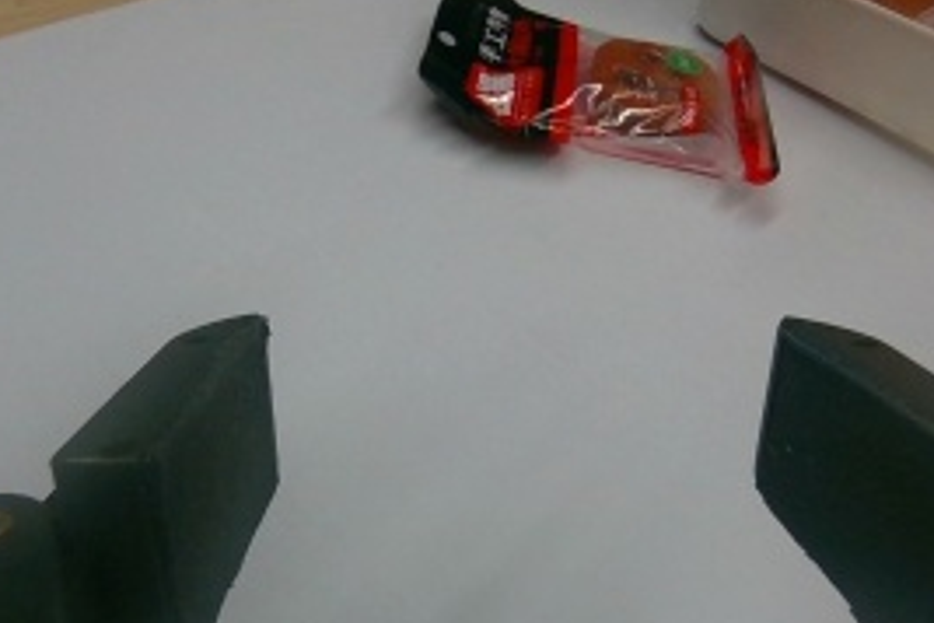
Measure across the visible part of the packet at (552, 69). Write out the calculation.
Physical span ≈ 14.8 cm
Edges: (430, 39), (766, 124)
Span in pixels = √((766 - 430)² + (124 - 39)²) = 347 px
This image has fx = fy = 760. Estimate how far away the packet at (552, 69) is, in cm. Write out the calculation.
Depth = focal length · physical span / span in pixels = 760 · 14.8 / 347 = 32.4 cm
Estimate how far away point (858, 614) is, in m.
0.089
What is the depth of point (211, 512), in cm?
8.4
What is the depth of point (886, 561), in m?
0.084
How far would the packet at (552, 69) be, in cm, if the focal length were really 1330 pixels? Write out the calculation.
Depth = focal length · physical span / span in pixels = 1330 · 14.8 / 347 = 56.7 cm
